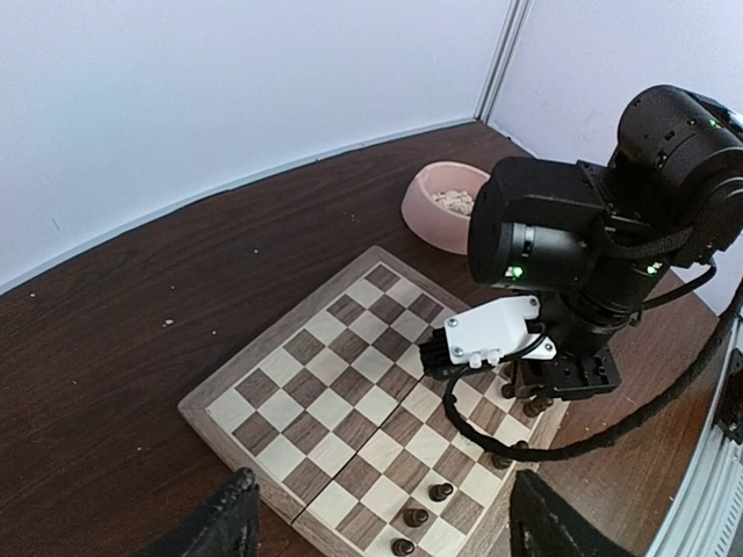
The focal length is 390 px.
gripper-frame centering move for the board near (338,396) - Left by 43 millimeters, down by 140 millimeters.
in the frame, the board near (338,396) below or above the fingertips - Above.
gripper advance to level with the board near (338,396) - 207 millimeters.
